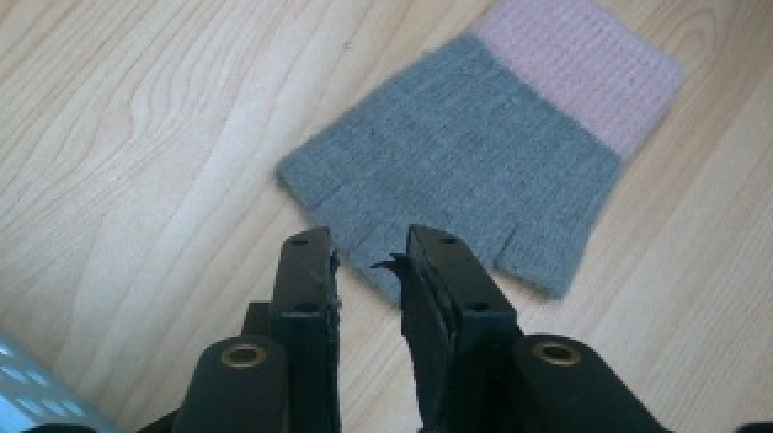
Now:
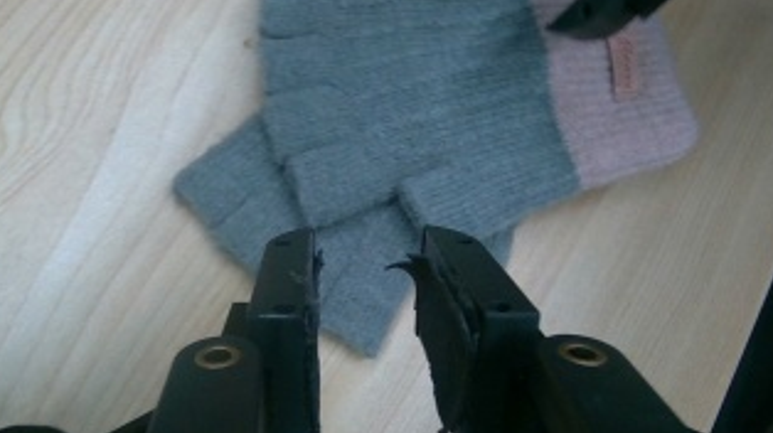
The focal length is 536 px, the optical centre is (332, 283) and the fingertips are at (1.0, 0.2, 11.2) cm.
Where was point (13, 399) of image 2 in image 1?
[130, 349]
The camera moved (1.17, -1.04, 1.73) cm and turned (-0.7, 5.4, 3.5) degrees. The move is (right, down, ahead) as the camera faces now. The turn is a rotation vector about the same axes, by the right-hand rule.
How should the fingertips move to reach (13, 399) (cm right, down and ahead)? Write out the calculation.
In image 1: (130, 349)
Lens distortion: small
Corrected for the turn = (130, 349) rotated by (0.7, -5.4, -3.5) degrees = (75, 359)
Parallax in x = 75 − 13 = 62 px
Pixels from centre = 75 − 332 = -257 px
Depth = (focal length × move right − pixels from centre × move ahead) / parallax = (536 × 1.17 − (-257) × 1.73) / 62 = (627.12 − (-444.61)) / 62 = 1071.73 / 62 = 17.3 cm
Right of the camera = (x − centre x) × depth / focal length = (13 − 332) × 17.3 / 536 = -10.3 cm
Down from the camera = (y − centre y) × depth / focal length = (399 − 283) × 17.3 / 536 = 3.7 cm
From the fingertips = (right, down, depth) − fingertips = (-10.3, 3.7, 17.3) − (1.0, 0.2, 11.2) = (-11.3, 3.5, 6.1) cm
Between the fingers? no
